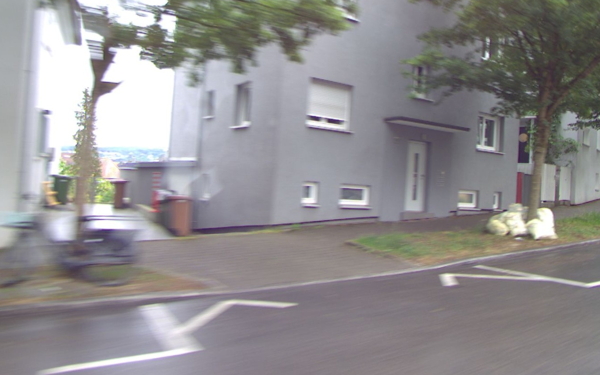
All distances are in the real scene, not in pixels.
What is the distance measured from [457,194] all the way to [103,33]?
12.4 meters

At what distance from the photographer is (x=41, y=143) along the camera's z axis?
509 inches

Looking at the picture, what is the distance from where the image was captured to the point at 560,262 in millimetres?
8466

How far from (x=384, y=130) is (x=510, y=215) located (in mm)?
3883

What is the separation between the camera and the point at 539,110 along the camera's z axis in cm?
1137

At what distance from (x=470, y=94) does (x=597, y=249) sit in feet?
23.1

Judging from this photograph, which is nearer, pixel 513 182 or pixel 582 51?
pixel 582 51

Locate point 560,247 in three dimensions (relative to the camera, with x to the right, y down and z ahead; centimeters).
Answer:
(539, 118, 1020)

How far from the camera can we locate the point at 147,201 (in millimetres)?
14691

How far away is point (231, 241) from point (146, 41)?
4367mm

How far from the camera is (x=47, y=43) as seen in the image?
42.0ft

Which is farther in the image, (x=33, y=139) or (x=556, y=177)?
(x=556, y=177)

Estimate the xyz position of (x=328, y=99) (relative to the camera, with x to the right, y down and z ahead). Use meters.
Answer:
(0.74, -2.27, 12.45)

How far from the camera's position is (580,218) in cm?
1394

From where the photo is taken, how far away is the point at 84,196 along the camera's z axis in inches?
255

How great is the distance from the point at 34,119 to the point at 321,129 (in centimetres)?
726

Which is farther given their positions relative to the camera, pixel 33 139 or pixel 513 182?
pixel 513 182

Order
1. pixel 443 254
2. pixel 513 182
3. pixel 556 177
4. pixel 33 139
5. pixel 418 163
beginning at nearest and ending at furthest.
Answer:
1. pixel 443 254
2. pixel 33 139
3. pixel 418 163
4. pixel 513 182
5. pixel 556 177

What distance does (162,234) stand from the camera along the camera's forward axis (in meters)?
10.3

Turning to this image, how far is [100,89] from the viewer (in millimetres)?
6412

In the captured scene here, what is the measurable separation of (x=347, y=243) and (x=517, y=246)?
3342 mm

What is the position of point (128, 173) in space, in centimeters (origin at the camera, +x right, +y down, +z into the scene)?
(-580, -43, 1546)

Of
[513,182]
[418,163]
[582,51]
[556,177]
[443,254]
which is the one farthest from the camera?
[556,177]
